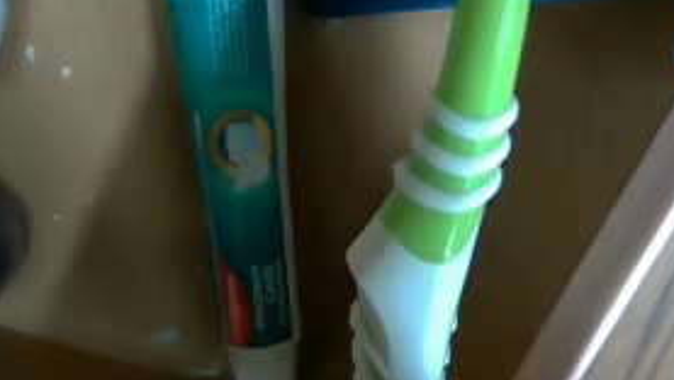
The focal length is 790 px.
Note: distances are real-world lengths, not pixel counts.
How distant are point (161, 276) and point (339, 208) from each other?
52 millimetres

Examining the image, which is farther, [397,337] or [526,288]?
[526,288]

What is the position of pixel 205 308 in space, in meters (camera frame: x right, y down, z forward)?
(-0.037, 0.033, 0.229)

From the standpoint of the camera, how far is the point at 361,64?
0.20 m

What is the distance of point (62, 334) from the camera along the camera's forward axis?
0.743ft

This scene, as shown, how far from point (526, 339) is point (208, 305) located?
11.5cm

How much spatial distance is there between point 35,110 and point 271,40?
0.214ft

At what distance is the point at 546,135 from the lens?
5.91 inches

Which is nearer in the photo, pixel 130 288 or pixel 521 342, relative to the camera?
pixel 521 342

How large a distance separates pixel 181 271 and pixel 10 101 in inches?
2.48

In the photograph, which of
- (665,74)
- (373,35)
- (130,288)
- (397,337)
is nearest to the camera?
(397,337)

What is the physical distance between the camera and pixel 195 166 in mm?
211

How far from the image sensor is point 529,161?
153mm

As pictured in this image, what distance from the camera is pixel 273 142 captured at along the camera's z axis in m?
0.19

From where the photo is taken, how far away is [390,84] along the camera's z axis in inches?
8.19

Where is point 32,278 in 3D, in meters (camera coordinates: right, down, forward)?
(-0.081, 0.023, 0.219)

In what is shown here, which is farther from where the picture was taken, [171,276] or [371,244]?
[171,276]

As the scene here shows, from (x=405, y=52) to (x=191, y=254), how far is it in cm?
8.0

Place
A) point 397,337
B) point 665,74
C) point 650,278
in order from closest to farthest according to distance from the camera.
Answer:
point 397,337, point 665,74, point 650,278

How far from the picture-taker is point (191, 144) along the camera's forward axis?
0.21 metres

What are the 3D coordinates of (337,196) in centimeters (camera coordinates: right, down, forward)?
(0.0, 0.1, 21.9)

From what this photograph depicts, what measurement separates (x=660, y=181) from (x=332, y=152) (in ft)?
0.36

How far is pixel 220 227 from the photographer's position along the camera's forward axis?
0.19 meters
